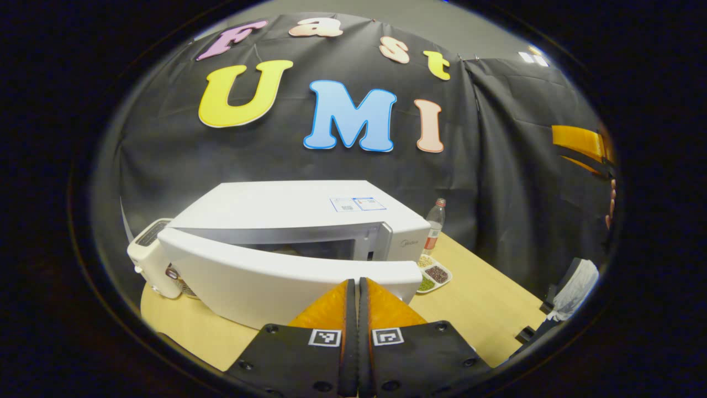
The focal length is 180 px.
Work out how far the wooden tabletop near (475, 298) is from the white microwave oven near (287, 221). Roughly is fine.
22 in
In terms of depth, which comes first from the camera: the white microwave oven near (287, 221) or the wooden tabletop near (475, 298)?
the white microwave oven
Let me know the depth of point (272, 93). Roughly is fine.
17 in
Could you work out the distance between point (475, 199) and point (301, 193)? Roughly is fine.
37 in
